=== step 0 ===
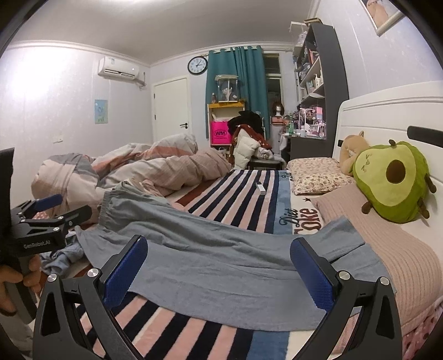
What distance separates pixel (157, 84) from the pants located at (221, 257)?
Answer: 385cm
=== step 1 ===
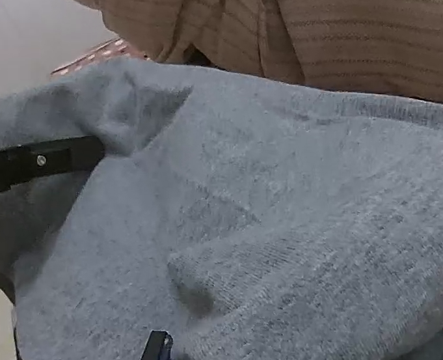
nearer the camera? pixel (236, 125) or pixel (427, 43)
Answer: pixel (236, 125)
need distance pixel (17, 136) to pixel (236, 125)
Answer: 12cm
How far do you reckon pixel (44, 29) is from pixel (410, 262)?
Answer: 191cm
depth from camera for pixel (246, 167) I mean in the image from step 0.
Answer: 203cm
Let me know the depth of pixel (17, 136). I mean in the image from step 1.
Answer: 20cm
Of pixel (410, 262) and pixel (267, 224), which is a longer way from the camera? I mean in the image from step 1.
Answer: pixel (267, 224)
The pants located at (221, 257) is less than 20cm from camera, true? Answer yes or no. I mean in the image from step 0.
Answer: no
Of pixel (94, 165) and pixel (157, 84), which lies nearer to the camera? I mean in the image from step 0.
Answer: pixel (94, 165)
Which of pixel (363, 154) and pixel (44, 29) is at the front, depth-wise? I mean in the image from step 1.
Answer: pixel (363, 154)
